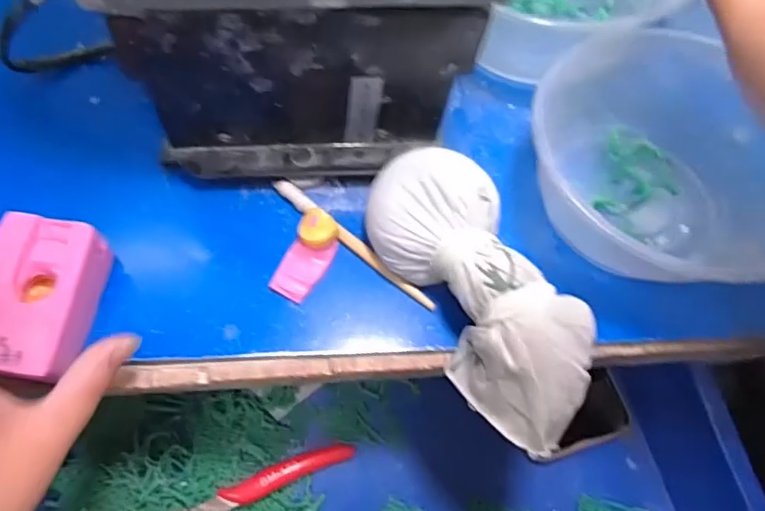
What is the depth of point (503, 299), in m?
0.230
